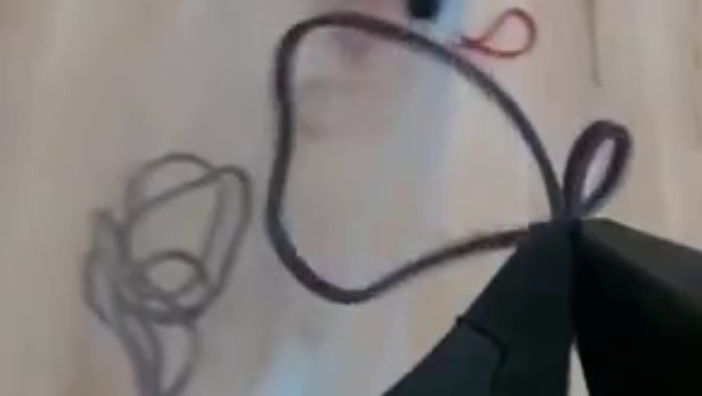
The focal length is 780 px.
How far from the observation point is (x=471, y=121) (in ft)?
1.260

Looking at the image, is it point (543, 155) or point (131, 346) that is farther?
point (543, 155)

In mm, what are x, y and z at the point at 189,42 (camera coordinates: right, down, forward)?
(-67, -67, 344)

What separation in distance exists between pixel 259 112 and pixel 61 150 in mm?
77

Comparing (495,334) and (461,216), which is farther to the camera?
(461,216)

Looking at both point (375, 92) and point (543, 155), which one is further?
point (543, 155)

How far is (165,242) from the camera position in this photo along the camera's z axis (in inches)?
12.85

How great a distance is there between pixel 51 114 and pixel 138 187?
0.042 m

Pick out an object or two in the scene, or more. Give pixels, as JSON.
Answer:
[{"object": "black band", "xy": [418, 160]}]

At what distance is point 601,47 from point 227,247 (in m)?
0.234

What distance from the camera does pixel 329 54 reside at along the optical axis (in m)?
0.365

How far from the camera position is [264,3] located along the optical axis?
359mm

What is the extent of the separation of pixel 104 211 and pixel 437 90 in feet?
0.519

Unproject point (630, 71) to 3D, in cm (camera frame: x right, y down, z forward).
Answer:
(16.1, -7.2, 42.6)

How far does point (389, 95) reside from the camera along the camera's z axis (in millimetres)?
371

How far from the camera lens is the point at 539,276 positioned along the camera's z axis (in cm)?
8.1

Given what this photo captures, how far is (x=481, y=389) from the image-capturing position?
0.184ft

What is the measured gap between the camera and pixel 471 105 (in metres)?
0.386
